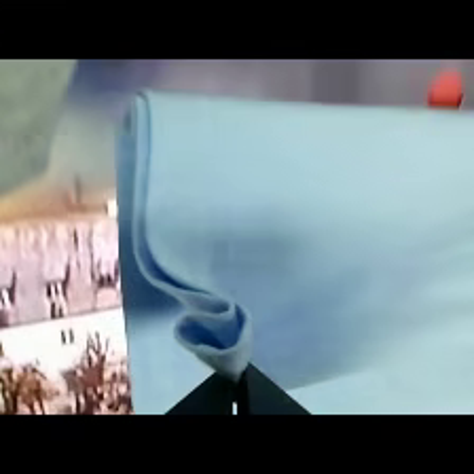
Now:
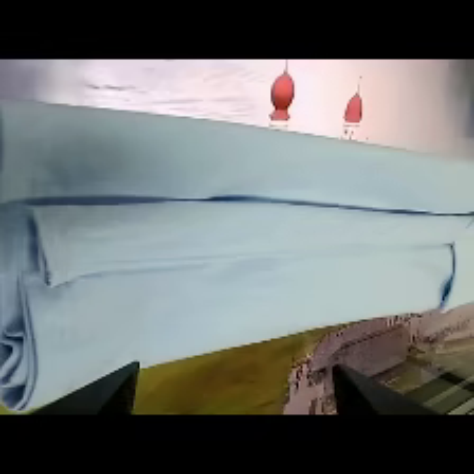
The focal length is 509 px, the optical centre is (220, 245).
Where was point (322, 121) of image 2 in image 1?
out of view
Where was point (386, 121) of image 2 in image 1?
out of view
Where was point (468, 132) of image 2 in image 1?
out of view
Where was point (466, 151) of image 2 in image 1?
out of view
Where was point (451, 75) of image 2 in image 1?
out of view
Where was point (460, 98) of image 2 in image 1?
out of view
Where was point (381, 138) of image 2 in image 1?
out of view
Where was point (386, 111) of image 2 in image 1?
out of view
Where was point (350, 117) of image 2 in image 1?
out of view
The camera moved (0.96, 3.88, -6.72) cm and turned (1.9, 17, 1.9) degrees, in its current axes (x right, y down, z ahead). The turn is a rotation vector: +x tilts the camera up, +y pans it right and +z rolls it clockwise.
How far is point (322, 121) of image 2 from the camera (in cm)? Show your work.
In image 1: out of view, so can't triangulate
Depth by eye ≈ 41.8 cm
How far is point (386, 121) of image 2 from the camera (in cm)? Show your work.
In image 1: out of view, so can't triangulate
Depth by eye ≈ 47.2 cm
